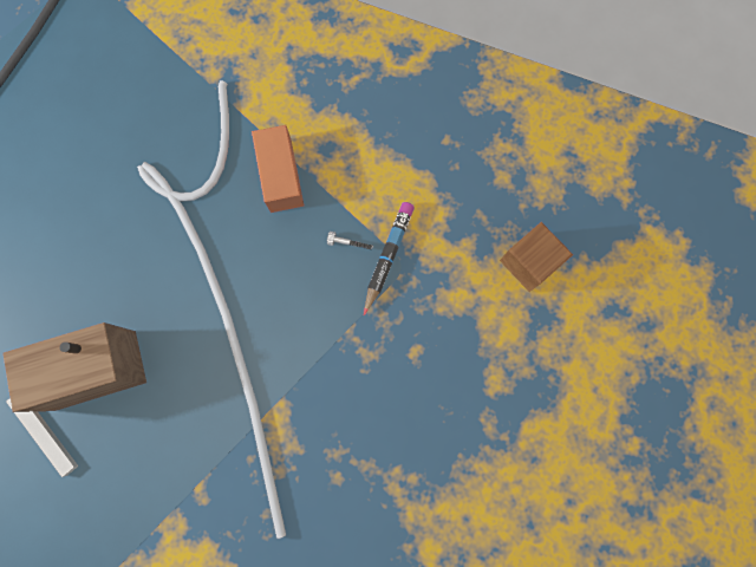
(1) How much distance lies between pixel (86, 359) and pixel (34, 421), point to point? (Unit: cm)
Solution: 7
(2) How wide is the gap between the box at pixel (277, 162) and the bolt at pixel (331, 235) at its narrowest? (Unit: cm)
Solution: 3
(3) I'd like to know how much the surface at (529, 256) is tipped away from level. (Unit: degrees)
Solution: 0
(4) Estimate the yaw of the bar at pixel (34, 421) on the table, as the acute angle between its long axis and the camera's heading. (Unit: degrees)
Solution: 41
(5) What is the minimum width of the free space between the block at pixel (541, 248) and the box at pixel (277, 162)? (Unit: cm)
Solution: 14
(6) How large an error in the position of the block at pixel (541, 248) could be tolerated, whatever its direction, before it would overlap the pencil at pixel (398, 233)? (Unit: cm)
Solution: 7
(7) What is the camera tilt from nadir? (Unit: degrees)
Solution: 12
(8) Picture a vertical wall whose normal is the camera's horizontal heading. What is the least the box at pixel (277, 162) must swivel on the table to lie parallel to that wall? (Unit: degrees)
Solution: 78
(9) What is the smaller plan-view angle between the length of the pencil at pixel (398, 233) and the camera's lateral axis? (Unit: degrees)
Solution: 68
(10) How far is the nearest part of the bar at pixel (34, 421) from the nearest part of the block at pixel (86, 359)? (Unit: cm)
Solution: 1
